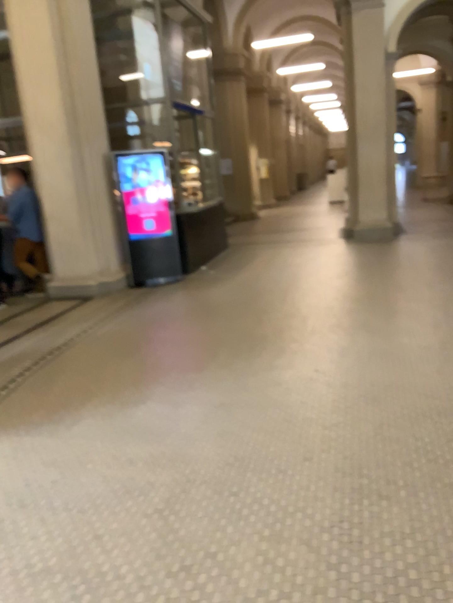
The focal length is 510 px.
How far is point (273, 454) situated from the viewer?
2.63m

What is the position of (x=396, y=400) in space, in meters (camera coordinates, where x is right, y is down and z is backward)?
(1.03, 0.62, -3.09)

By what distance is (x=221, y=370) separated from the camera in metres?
3.85

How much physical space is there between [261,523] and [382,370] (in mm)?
1771

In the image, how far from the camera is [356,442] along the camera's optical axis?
267 cm

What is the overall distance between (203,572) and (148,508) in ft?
1.60

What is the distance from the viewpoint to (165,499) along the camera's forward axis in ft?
7.72

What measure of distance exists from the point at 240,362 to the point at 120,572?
7.05ft

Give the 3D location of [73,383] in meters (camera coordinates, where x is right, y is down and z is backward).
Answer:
(-1.17, 0.64, -3.85)

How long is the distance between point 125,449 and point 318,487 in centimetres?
110

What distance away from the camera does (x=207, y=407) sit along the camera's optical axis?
3254mm

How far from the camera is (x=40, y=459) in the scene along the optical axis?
281cm

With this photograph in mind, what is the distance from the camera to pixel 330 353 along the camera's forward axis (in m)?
3.95

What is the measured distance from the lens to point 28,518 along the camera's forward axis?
2.31 m

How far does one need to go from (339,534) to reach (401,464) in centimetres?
60

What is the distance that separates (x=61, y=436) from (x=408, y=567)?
6.76 ft

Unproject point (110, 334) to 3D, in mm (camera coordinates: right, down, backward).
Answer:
(-1143, 341, -4977)

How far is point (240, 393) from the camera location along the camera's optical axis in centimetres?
341
